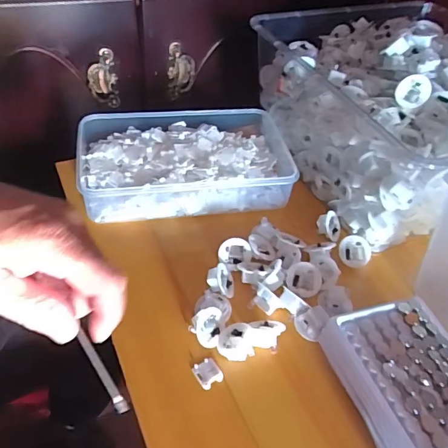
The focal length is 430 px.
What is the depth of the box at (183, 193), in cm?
51.7
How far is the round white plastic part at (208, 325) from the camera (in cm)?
37.6
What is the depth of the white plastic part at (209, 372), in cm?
35.8
